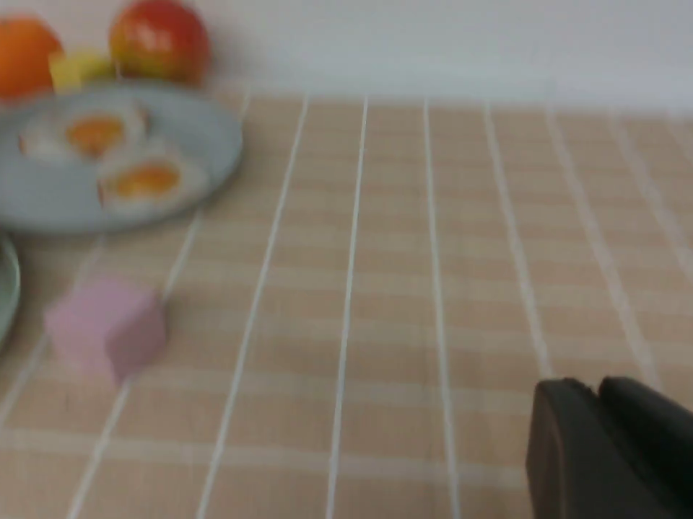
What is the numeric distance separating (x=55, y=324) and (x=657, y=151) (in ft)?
1.438

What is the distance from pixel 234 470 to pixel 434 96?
15.48 inches

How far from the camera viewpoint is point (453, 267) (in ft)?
1.256

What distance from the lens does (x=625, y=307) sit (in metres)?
0.361

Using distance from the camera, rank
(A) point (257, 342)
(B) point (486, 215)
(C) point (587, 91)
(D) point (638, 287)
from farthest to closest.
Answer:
(C) point (587, 91), (B) point (486, 215), (D) point (638, 287), (A) point (257, 342)

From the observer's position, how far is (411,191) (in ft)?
1.465

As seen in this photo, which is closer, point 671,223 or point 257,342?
point 257,342

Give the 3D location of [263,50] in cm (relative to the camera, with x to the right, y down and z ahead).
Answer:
(-7.1, -18.0, 56.5)

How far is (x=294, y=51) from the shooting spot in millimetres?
564

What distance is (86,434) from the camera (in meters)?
0.279

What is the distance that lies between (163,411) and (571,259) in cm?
24.8

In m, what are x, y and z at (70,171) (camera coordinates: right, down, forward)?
(-0.187, -0.059, 0.441)

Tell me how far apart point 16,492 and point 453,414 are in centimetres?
18.5

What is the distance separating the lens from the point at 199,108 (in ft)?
1.623

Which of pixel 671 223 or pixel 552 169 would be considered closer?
pixel 671 223

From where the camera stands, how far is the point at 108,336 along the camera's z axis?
11.02 inches

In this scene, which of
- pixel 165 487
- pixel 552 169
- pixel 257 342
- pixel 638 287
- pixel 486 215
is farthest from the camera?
pixel 552 169

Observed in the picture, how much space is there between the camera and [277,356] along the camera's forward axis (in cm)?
32.0

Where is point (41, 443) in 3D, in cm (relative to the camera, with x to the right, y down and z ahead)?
(-12.9, 7.8, 27.4)

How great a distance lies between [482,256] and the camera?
392 millimetres

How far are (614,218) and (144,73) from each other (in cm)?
35.2

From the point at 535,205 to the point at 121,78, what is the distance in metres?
0.325

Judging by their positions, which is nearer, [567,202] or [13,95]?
[567,202]
